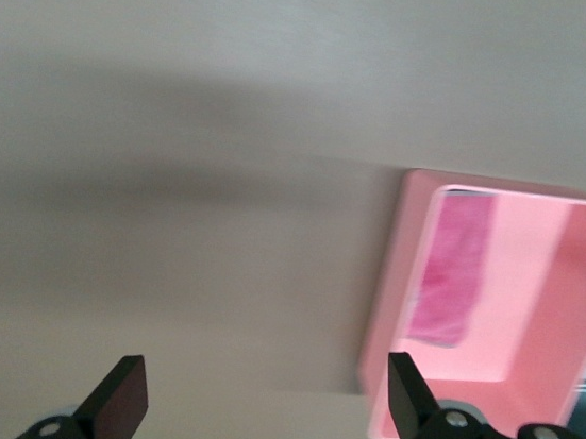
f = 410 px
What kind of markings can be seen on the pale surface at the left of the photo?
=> Soft, blurry dark shadows
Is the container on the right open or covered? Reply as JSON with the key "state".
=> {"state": "open"}
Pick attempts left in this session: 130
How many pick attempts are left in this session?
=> There are 130 pick attempts left in this session.
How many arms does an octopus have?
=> An octopus has eight arms.
Seen from the camera, which is farther off, the spot at pixel [424, 395] or the cloth at [451, 272]?
=> The cloth at [451, 272]
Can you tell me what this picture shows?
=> A pink container with a pink cloth in it sits on a pale surface, with two black gripper fingers at the bottom of the view.
